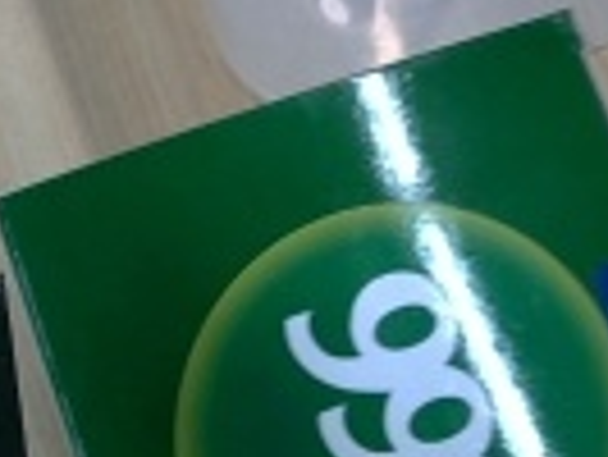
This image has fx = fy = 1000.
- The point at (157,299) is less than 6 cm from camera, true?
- No
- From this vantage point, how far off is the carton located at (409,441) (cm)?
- Approx. 11.5 cm
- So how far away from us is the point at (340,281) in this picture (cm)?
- Approx. 11.7 cm
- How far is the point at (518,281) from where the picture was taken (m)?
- Approx. 0.118 m
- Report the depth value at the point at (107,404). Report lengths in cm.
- Approx. 11.6 cm
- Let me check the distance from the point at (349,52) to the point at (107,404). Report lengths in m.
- Approx. 0.108 m
